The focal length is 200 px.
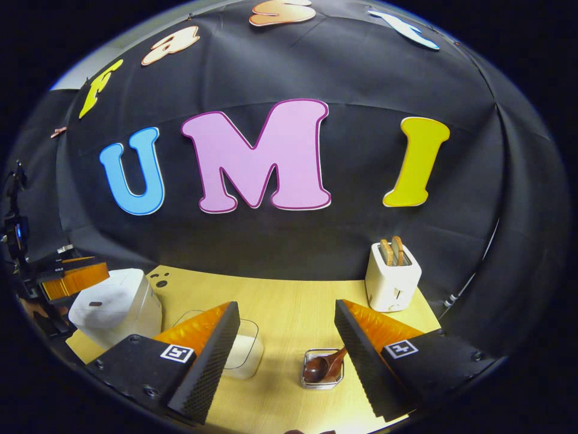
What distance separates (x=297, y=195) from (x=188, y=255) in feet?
1.624

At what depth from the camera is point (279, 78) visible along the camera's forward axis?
0.343m

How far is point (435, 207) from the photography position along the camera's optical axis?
470 mm

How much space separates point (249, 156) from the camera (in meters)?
0.433

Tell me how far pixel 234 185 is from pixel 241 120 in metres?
0.187

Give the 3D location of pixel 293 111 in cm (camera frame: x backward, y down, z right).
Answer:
(-38.0, -27.3, 1.3)

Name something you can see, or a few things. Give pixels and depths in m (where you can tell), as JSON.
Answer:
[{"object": "wooden table", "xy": [284, 290], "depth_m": 0.617}, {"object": "white toaster", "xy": [391, 278], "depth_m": 0.413}, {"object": "white rice cooker", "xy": [112, 307]}, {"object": "small clear chopstick holder", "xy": [308, 378]}]

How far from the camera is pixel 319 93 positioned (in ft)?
1.183

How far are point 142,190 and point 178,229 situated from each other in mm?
196

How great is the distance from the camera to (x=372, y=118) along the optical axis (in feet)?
1.242

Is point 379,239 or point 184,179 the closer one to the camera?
point 184,179

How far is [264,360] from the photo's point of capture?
32.8 centimetres

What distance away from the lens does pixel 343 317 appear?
11.6 centimetres

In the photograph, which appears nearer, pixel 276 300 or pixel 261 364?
pixel 261 364

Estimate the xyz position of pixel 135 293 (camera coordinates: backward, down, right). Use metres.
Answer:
(-0.313, 0.207, -0.366)

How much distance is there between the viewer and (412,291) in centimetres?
40.2

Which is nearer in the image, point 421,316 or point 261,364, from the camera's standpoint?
point 261,364

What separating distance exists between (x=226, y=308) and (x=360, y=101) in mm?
510
